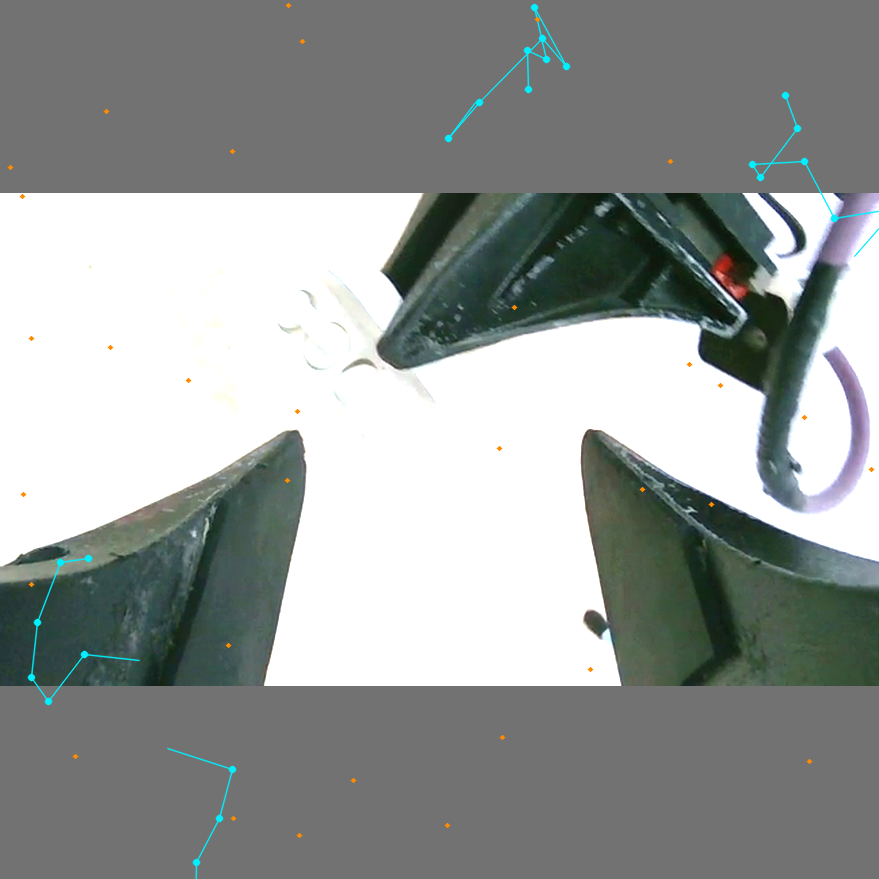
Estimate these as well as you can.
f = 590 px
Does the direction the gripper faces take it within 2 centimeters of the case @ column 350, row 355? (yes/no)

no

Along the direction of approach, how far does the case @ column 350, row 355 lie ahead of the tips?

4.1 centimeters

